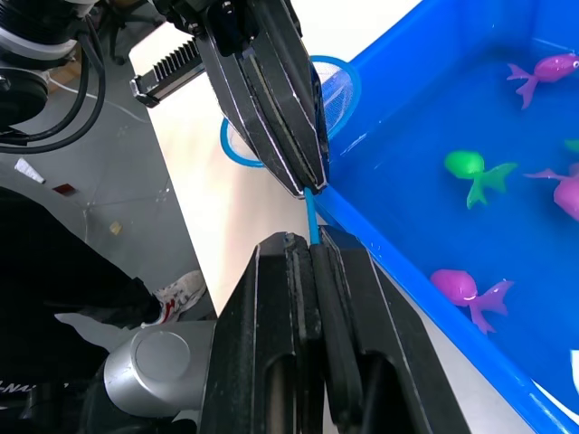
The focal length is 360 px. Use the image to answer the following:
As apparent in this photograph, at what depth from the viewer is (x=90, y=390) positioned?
35.6cm

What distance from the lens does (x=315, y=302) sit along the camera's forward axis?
64 mm

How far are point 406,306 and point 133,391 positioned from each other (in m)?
0.34

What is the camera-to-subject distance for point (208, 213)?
0.34 meters

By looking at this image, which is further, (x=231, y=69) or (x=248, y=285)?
(x=231, y=69)

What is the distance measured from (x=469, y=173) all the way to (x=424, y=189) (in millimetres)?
28

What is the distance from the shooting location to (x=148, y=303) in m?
0.95

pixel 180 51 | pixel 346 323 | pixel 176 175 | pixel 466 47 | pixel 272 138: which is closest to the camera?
pixel 346 323

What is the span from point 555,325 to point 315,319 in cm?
16.9

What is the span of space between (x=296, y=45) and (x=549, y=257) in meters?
0.17

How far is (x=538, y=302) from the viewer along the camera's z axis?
0.18 meters

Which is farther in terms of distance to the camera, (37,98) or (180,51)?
(37,98)

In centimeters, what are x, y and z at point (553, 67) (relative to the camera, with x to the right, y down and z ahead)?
(16.7, -9.2, 22.2)

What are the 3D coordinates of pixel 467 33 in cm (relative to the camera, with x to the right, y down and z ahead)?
(12.3, -12.5, 24.3)

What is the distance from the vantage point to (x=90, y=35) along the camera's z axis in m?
0.26

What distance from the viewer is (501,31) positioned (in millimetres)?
247

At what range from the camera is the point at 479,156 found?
0.21 meters

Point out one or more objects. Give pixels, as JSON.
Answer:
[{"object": "net", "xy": [336, 95]}]
